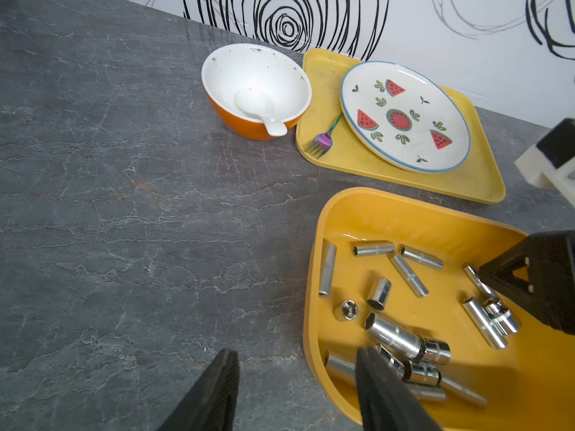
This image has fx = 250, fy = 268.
**On which side, left or right, of the fingers is the tray seen at [541, 380]?**
right

**what's the in-plane offset to the orange bowl seen at [238, 66] from the tool tip's line
[inches]**
left by 2.7; up by 4.3

**aim check on the fork, tolerance 1.1 in
Yes or no?**
no

**Work out how much the end effector should move sideways and vertically to point at the white blue-rimmed plate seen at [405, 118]. [inches]**
right by 6.5; up by 1.9

**Question for the scene: gripper goes 20 in ahead in its facing direction — is the white blue-rimmed plate still beyond it? Yes or no?**
no

**The tray seen at [541, 380]: how far in front of the fingers, along the direction the hand points? [inches] Digits only.**
3.0

**What is the forward (approach-axis) distance from the jaw tips to the orange bowl seen at [238, 66]? [inches] Digits only.**
10.9

**What depth does the camera see the fork at? [inches] Digits only.**
12.3

